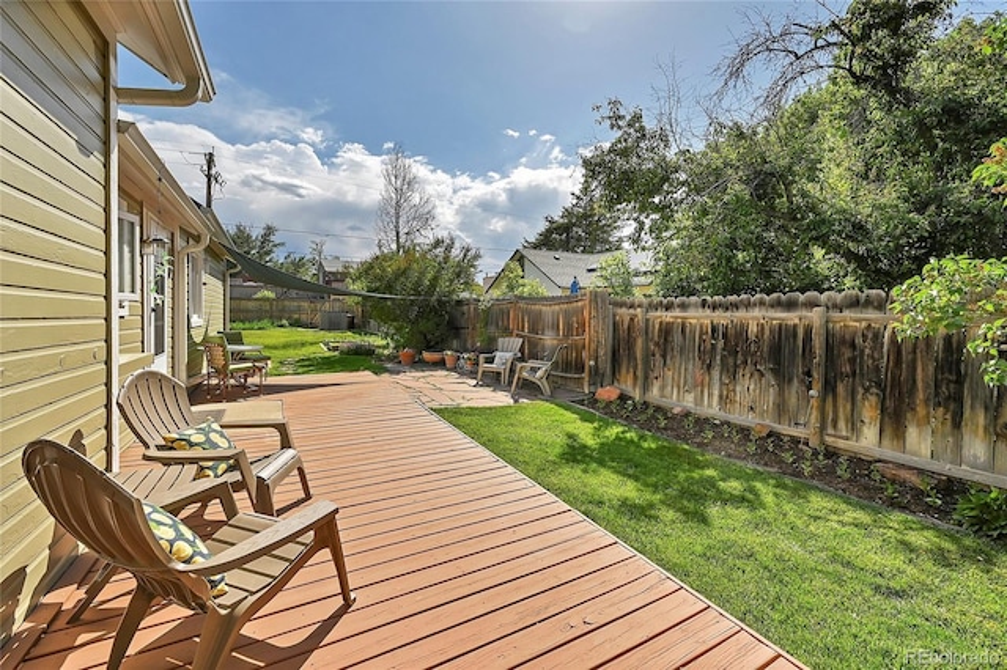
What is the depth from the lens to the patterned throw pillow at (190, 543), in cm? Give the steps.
Opposite edges: (141, 505), (227, 587)
True size parallel to the image plane ~ 42.4 cm
Size in pixels = sqrt((227 - 141)**2 + (587 - 505)**2) = 119 px
Focal length ~ 450 px
Depth = focal length * true size / size in pixels = 450 * 42.4 / 119 = 160.3 cm
